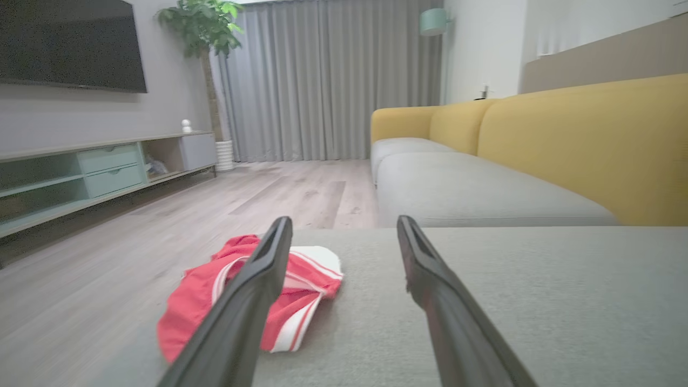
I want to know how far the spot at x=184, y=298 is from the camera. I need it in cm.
The depth is 26.2 centimeters.
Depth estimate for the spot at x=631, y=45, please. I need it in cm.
95.8 centimeters.
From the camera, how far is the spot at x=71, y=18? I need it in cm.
Its depth is about 164.6 centimeters.
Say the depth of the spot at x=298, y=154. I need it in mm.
The spot at x=298, y=154 sits about 3854 millimeters away.
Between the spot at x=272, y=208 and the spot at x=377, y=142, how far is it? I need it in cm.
Approximately 135.9 centimeters.
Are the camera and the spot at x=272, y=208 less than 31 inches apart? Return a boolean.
False
